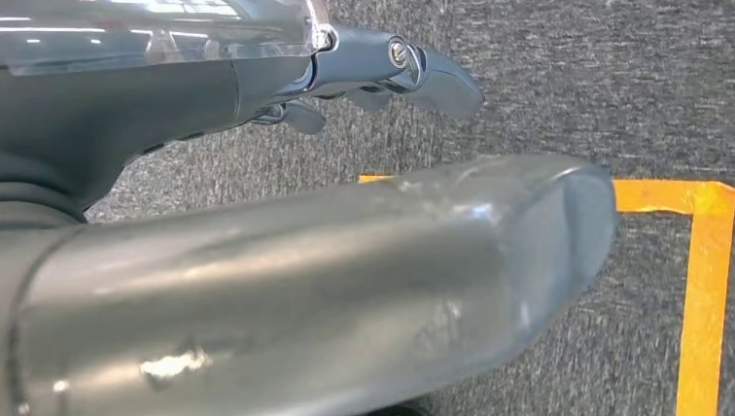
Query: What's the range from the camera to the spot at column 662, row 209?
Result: 16.2in
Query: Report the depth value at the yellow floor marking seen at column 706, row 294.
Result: 15.9in
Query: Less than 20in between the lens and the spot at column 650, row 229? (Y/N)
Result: Y
